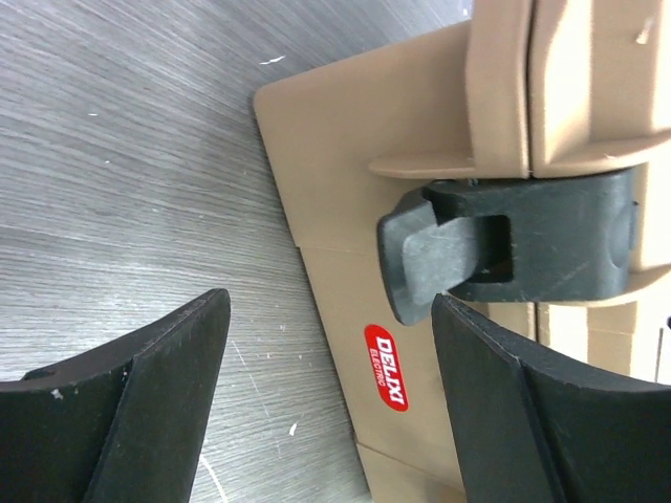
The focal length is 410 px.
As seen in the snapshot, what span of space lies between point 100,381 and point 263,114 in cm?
20.7

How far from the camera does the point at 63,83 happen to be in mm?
179

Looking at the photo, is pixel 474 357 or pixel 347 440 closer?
pixel 474 357

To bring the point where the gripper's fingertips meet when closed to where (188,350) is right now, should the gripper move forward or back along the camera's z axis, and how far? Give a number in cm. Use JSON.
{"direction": "back", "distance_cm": 4.3}

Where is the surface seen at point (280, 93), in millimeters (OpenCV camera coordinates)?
(-31, -90, 232)

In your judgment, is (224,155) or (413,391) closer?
(224,155)

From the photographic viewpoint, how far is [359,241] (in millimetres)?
246

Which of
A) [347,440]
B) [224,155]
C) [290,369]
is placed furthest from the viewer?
[347,440]

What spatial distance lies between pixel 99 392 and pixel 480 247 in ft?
0.456

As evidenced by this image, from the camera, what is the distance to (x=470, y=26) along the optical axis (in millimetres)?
141

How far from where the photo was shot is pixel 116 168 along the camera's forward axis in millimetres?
200

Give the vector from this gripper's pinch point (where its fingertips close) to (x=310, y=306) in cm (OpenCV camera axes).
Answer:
(-1.7, 2.5, 17.2)

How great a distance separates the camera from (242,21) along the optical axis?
25.1 cm

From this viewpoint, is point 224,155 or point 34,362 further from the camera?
point 224,155

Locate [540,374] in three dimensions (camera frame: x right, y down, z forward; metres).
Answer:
(0.038, 0.022, 0.075)

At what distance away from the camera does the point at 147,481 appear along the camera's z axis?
0.282 feet

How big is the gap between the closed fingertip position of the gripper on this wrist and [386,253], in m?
0.027

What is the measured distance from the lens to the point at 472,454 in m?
0.106

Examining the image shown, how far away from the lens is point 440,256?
159 millimetres

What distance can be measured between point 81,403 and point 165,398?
33 millimetres

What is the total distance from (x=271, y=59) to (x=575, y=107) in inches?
7.77

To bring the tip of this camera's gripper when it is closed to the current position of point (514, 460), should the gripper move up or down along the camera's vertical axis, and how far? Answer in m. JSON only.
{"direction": "down", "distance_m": 0.025}

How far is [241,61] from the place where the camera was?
25.3 centimetres

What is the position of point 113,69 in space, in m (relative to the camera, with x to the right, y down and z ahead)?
(-0.107, -0.088, 0.195)

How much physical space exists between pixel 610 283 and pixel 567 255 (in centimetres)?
2.0

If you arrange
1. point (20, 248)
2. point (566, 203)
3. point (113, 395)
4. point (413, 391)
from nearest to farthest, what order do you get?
point (113, 395) < point (566, 203) < point (20, 248) < point (413, 391)

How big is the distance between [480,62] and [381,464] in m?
0.335
